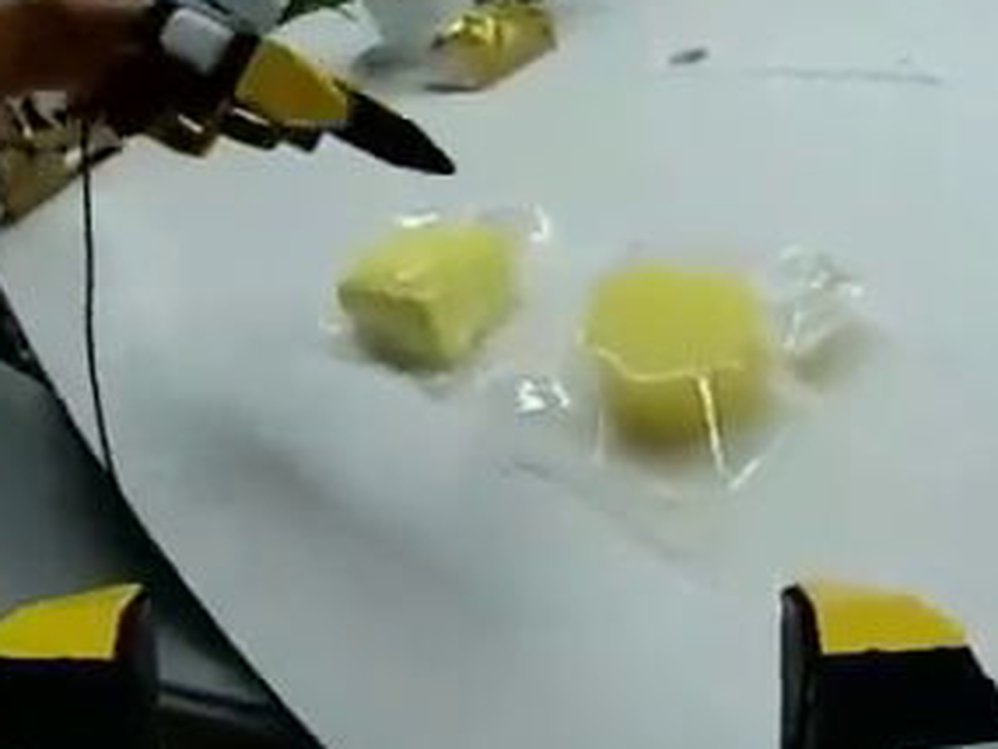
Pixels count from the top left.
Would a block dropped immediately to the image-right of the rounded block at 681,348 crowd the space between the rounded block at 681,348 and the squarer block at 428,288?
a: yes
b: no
b

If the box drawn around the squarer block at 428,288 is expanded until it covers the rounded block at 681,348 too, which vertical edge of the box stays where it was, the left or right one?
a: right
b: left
b

